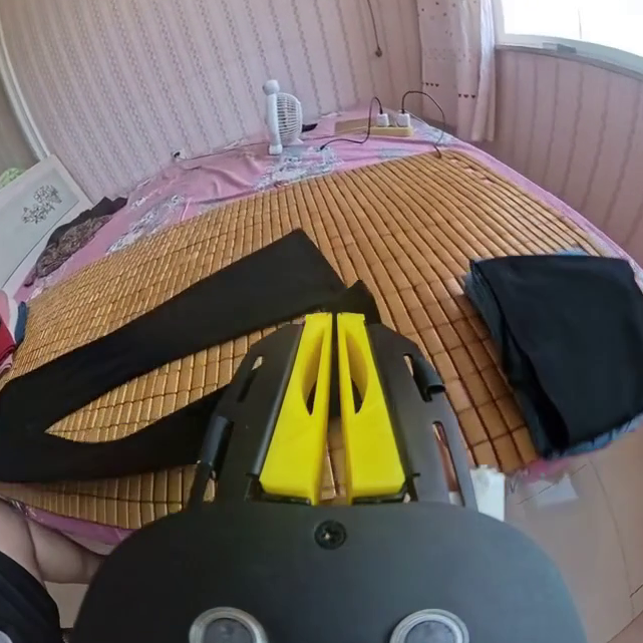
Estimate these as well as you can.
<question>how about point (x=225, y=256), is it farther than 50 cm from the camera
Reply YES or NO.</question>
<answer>YES</answer>
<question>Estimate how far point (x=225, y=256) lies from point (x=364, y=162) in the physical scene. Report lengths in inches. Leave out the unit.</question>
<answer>23.0</answer>
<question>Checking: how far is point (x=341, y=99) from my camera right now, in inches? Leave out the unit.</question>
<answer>62.6</answer>
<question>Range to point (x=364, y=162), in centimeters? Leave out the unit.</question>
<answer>86.3</answer>
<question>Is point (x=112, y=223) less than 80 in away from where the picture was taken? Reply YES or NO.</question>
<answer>YES</answer>
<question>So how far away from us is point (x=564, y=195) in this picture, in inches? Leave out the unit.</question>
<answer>37.3</answer>
